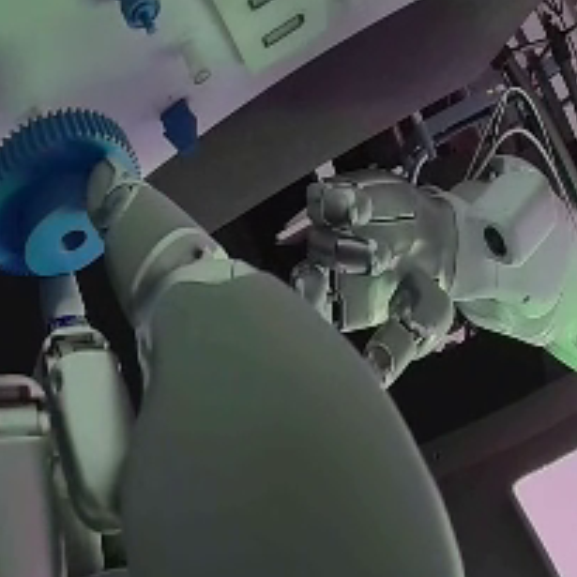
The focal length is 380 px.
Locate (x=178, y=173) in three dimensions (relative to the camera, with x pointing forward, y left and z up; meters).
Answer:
(0.343, 0.099, 0.088)

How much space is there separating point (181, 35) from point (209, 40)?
21mm

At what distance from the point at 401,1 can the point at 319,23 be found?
7.5cm

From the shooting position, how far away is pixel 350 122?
49.1 cm

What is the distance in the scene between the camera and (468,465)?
9.052 ft

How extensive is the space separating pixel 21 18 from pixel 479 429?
11.816 ft

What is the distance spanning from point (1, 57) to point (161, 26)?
7.0cm

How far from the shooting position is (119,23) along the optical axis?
0.432ft

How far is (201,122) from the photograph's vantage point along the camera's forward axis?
10.23 inches

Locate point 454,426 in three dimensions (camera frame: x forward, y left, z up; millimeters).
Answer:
(3274, -1529, -919)

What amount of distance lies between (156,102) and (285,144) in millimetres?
261

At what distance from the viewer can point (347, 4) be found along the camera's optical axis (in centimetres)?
20.7

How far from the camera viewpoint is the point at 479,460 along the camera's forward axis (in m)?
2.755

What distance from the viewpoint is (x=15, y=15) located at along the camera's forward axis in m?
0.093

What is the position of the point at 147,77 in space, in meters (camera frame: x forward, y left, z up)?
(0.177, 0.066, 0.089)

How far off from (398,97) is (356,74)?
17.3 centimetres

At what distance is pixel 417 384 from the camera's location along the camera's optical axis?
3.279 metres

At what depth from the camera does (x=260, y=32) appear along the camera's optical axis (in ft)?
0.598
